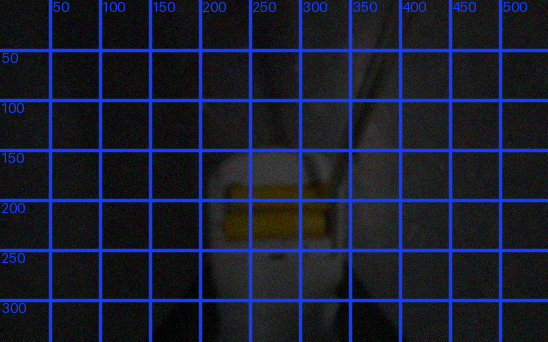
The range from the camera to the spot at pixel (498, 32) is 0.088 meters.
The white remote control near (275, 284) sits 0.077 meters from the camera.
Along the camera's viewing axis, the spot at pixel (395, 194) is 0.095 meters out.
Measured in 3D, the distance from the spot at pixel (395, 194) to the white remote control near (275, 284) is 0.069 meters.
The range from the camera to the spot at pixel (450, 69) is 0.090 meters.
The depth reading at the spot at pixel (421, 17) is 0.088 meters.
